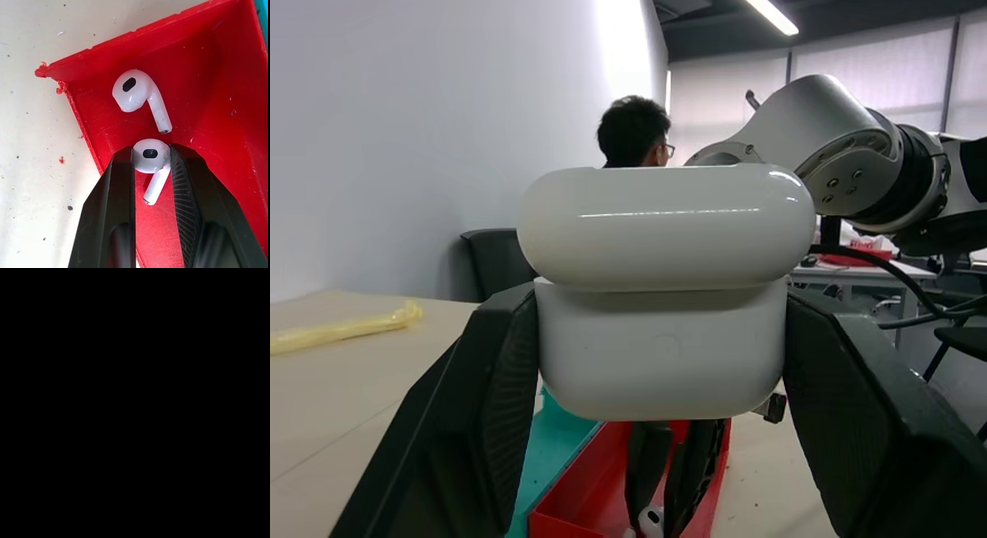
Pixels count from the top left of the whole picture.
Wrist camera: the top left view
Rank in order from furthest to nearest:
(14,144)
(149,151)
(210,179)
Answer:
1. (14,144)
2. (149,151)
3. (210,179)

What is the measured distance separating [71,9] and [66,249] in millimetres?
141

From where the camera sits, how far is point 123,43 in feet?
0.256

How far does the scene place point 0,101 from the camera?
0.126 metres

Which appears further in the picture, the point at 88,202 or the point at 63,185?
the point at 63,185

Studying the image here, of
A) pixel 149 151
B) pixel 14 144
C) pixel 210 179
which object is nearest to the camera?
pixel 210 179

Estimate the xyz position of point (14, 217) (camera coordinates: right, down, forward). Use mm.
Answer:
(-74, 52, 138)

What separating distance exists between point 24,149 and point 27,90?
0.034 m

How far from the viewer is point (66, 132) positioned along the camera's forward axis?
124mm

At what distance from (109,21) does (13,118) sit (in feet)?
0.248

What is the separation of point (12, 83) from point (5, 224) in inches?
3.41

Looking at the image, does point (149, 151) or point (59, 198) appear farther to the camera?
point (59, 198)

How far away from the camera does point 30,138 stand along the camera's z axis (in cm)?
12.8

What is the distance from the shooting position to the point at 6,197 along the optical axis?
13.6 cm

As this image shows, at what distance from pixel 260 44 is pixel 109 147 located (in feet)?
0.266

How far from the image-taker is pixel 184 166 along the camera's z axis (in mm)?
76

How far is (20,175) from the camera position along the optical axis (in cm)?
13.3

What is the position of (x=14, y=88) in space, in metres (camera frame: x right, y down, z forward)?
(-0.067, -0.026, 0.124)

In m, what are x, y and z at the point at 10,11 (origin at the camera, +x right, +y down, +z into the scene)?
(-0.065, -0.065, 0.118)

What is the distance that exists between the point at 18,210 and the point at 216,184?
12.4 centimetres

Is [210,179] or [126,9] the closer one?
[210,179]

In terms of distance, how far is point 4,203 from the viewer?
13.7 cm

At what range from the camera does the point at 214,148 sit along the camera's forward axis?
113 mm
